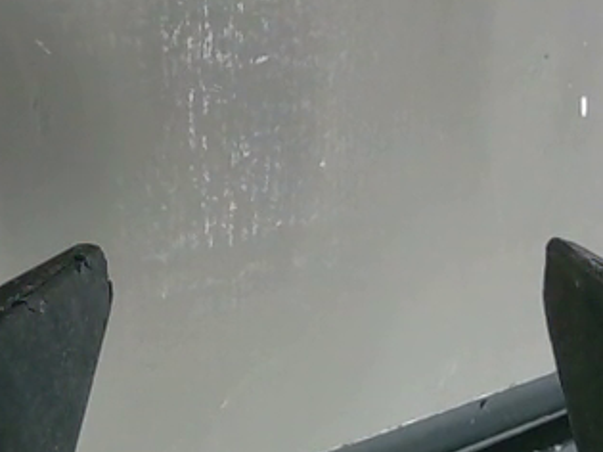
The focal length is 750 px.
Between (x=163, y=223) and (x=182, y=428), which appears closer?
(x=163, y=223)

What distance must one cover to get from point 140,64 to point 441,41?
102 millimetres

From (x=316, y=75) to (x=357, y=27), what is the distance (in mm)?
20

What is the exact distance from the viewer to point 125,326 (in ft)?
0.724

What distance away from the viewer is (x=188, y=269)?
8.84 inches

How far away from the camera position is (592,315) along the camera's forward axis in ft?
0.397

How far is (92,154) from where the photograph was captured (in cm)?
19.9

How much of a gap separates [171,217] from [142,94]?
0.121 ft

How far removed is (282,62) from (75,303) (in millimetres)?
110

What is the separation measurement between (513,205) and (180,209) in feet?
0.441

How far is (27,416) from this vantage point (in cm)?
11.3

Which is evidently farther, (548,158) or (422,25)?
(548,158)

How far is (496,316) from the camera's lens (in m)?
0.299

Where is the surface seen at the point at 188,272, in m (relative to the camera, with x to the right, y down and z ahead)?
(-0.033, 0.014, 0.225)

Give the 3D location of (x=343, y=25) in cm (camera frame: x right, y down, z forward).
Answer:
(1.3, -6.1, 22.4)

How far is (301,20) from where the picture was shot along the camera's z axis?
216mm

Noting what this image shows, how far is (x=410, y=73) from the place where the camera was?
242 millimetres

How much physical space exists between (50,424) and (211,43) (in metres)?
0.117

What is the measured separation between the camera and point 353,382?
0.272 metres

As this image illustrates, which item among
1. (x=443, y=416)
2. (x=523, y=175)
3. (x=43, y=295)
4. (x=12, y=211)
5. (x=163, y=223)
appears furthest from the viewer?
(x=443, y=416)

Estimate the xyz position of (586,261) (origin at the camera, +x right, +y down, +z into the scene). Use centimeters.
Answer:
(4.9, 0.6, 12.7)

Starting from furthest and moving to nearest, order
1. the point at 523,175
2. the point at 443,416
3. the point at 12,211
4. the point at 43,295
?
the point at 443,416 > the point at 523,175 > the point at 12,211 > the point at 43,295

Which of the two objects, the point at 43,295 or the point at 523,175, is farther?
the point at 523,175
